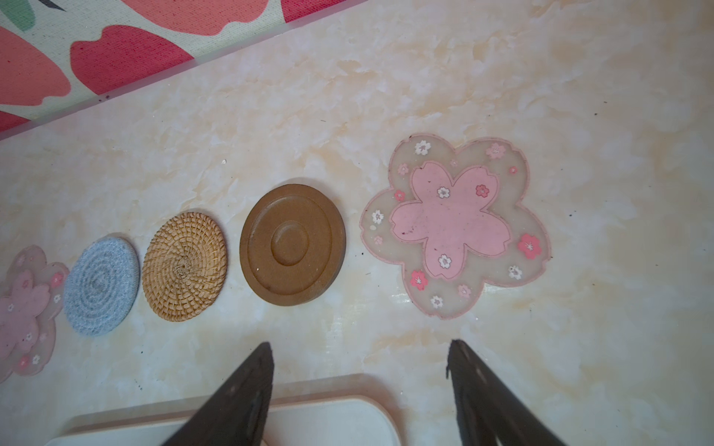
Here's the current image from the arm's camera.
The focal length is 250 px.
Distance of the brown coaster located at column 293, row 240 from the gripper fingertips? In inches, please. Format: JSON Answer: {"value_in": 6.5}
